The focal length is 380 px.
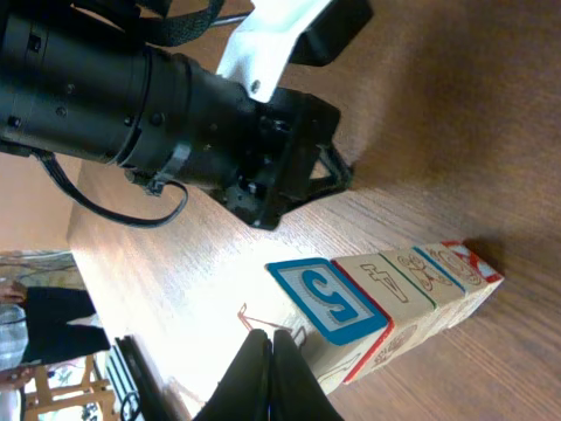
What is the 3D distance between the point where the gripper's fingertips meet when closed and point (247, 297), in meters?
0.249

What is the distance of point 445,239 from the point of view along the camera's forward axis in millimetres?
218

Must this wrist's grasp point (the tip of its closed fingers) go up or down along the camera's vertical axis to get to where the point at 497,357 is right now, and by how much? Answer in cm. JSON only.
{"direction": "down", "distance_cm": 4.1}

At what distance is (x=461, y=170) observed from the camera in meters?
0.214

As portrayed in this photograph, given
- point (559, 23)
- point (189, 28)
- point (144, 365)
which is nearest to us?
point (189, 28)

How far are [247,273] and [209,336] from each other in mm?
89

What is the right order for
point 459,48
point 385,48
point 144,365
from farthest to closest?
point 144,365
point 385,48
point 459,48

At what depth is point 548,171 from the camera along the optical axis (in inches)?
7.27

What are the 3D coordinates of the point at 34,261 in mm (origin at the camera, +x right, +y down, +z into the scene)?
(-1315, 271, 1976)

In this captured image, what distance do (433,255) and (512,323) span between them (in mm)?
59

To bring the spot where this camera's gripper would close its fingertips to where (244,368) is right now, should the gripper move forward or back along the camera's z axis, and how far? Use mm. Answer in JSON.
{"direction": "back", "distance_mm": 24}

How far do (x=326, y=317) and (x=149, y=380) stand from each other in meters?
0.434

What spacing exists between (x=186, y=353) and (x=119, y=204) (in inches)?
10.31

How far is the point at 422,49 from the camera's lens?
23.3cm

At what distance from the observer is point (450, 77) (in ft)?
0.722

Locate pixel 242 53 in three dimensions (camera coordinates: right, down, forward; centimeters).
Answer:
(-1.9, -7.9, 19.0)

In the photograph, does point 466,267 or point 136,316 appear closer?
point 466,267

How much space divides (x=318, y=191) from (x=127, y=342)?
40.8cm

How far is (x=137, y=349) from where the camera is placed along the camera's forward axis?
493mm

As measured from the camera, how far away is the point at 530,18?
0.193 meters

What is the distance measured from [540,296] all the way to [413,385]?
0.292 feet

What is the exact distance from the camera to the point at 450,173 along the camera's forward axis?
0.218 m

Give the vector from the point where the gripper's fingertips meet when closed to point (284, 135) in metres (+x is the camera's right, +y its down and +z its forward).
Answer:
(0.005, -0.069, 0.078)

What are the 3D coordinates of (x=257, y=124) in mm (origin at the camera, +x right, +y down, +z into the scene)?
(-11, -42, 186)

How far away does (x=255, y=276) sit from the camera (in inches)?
13.08

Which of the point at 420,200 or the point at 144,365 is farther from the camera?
the point at 144,365
